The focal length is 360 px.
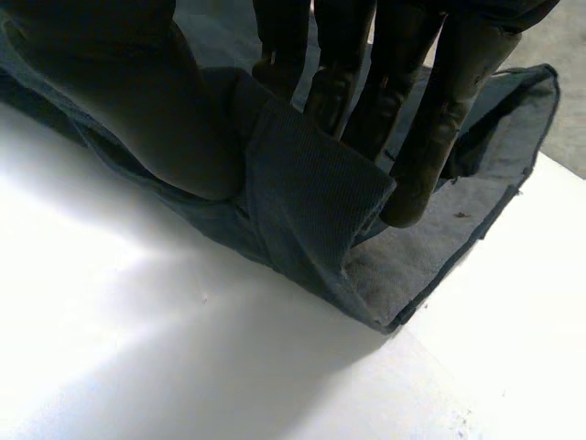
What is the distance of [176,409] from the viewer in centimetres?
12.6

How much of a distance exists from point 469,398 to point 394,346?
0.125 feet

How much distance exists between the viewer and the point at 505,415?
0.157m

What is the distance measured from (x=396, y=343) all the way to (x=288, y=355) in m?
0.052

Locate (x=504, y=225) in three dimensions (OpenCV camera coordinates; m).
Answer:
(0.175, 0.007, 0.292)

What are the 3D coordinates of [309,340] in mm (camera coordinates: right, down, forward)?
(9, 53, 153)

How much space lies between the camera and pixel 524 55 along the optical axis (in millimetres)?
560

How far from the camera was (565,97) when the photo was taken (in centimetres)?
53.7

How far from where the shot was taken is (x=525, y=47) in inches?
21.90

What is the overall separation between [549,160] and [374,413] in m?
0.569

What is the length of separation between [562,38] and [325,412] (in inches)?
25.28

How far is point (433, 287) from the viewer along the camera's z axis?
19.7 cm

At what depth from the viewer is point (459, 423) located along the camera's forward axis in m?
0.147

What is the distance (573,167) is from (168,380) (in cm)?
65.1

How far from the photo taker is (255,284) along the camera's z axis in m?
0.164

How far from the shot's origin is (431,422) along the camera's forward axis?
143 millimetres

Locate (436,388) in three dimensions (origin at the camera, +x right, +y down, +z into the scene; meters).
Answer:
(0.063, 0.074, 0.155)
